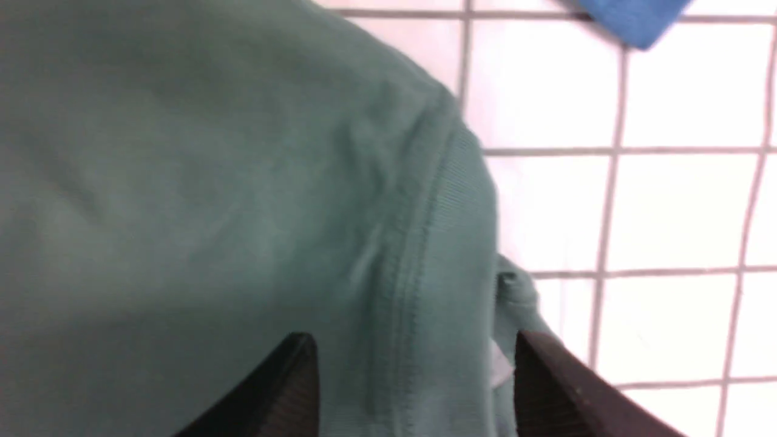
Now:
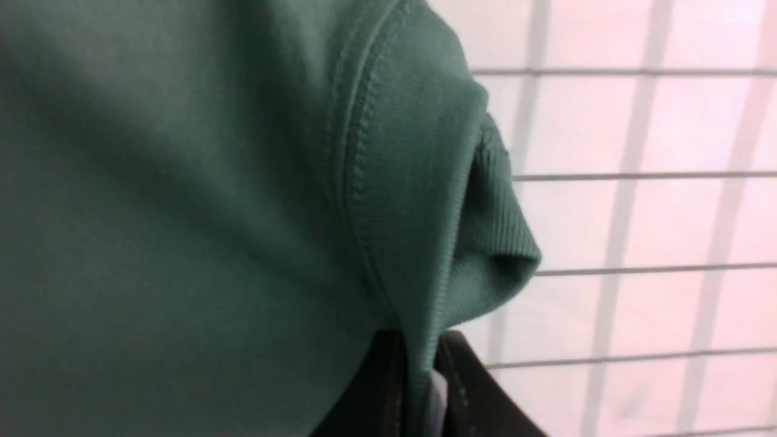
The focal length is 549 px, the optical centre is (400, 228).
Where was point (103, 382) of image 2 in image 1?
out of view
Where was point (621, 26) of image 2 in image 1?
out of view
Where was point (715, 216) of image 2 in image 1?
out of view
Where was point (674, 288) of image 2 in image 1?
out of view
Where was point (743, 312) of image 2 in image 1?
out of view
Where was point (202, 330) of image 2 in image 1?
out of view
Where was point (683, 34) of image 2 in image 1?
out of view
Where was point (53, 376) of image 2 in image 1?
out of view
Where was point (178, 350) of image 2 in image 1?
out of view
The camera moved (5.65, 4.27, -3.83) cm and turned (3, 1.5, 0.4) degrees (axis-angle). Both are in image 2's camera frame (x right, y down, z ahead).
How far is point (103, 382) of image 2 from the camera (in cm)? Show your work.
Same point in image 1: out of view, so can't triangulate
Estimated depth ~ 14.7 cm
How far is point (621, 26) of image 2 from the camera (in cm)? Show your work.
Same point in image 1: out of view, so can't triangulate
Estimated depth ~ 20.5 cm
